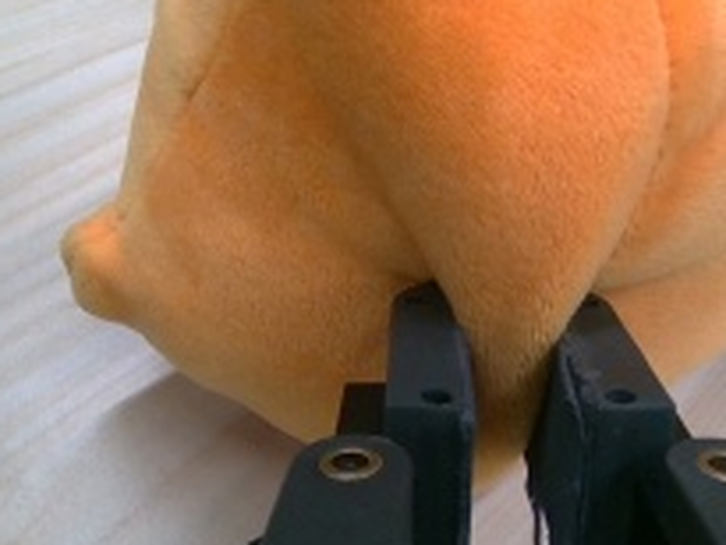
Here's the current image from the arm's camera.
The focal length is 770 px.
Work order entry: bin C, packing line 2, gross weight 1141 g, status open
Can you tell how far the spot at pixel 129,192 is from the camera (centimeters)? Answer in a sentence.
The camera's distance to the spot at pixel 129,192 comes out to 12.3 cm.
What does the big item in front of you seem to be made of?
Soft, fuzzy plush fabric
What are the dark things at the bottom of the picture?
Your gripper's fingers
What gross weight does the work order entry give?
1141 g
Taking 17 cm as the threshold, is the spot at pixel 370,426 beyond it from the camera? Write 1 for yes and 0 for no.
0
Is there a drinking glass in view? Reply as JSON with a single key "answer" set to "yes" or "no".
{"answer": "no"}
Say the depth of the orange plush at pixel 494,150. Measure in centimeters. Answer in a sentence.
From the viewpoint of this photo, the orange plush at pixel 494,150 is 8.3 cm away.
